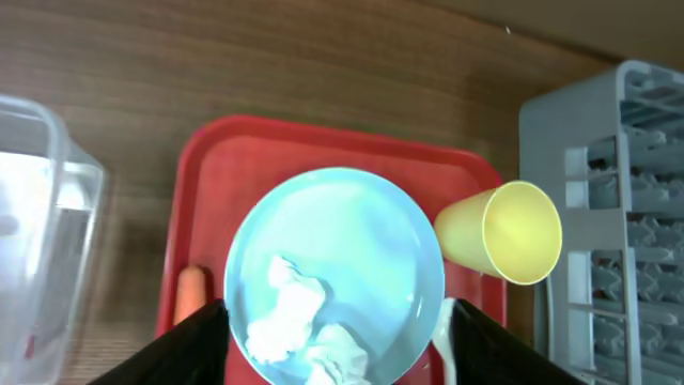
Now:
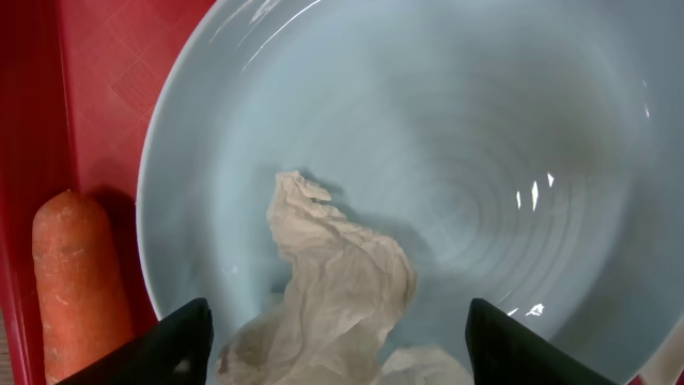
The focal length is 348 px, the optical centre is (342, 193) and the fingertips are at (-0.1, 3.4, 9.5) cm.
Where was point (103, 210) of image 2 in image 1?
[201, 274]
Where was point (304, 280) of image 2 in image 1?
[280, 294]
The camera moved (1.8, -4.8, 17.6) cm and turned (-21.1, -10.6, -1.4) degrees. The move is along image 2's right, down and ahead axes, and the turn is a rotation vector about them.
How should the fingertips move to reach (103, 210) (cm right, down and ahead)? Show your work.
Same point in image 1: (201, 274)
Lens distortion: small
Without the rotation = (201, 274) rotated by (21.1, 10.6, 1.4) degrees = (273, 140)
Disparity in x = 273 − 103 = 170 px
Pixels from centre = 273 − 342 = -69 px
Depth = (focal length × move right − pixels from centre × move ahead) ÷ disparity = (348 × 1.8 − (-69) × 17.6) ÷ 170 = (626.4 − (-1214.4)) ÷ 170 = 1840.8 ÷ 170 = 10.8 cm
Right of the camera = (x − centre x) × depth ÷ focal length = (103 − 342) × 10.8 ÷ 348 = -7.4 cm
Down from the camera = (y − centre y) × depth ÷ focal length = (210 − 193) × 10.8 ÷ 348 = 0.5 cm
Offset = (right, down, depth) − fingertips = (-7.4, 0.5, 10.8) − (-0.1, 3.4, 9.5) = (-7.3, -2.9, 1.3) cm
If I closed now, would that point be between the fingertips? no
